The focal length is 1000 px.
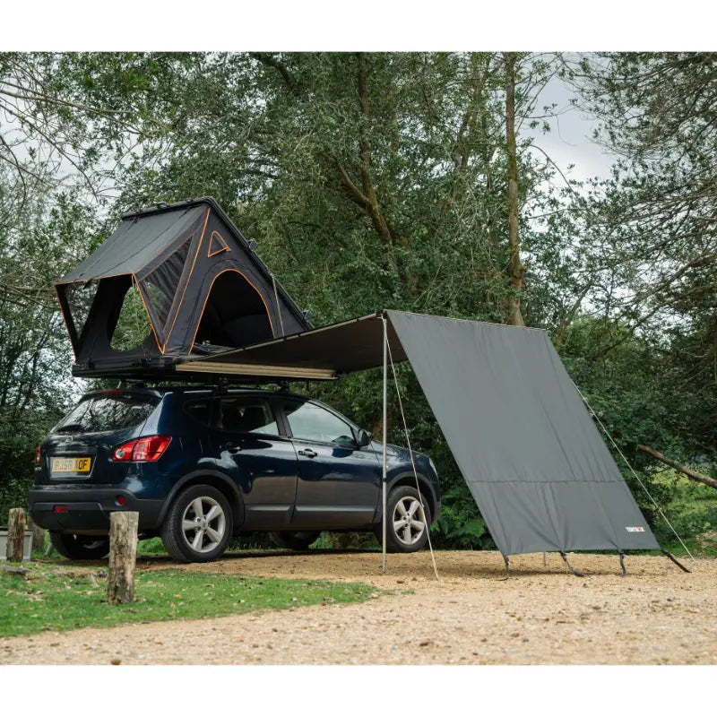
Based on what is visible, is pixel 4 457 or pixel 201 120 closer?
pixel 201 120

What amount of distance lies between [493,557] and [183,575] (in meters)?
4.50

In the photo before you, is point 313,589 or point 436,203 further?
point 436,203

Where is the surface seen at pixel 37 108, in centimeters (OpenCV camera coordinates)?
(-312, -243, 969)

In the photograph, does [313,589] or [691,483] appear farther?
[691,483]

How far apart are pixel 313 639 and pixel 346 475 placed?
504 cm

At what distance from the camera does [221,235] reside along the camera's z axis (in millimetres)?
11703

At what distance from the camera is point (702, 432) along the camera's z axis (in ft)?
51.0

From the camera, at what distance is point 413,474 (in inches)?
447

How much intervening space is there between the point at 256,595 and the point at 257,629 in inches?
58.1

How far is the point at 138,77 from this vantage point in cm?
1048

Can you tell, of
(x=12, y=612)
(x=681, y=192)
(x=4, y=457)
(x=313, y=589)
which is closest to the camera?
(x=12, y=612)

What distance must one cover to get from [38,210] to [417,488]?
23.0ft

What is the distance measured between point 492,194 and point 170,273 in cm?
686

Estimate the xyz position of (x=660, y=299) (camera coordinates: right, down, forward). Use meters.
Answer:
(4.56, -0.89, 15.08)

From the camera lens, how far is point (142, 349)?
10891mm

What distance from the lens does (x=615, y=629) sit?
20.0ft

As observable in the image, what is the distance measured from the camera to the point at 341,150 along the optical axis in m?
15.3

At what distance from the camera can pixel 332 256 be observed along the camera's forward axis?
1639 cm

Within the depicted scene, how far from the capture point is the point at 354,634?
5.92m

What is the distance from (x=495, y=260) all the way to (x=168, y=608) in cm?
1017

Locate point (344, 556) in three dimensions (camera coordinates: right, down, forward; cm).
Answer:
(-16, 231, 1168)

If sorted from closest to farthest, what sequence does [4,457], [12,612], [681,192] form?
1. [12,612]
2. [681,192]
3. [4,457]
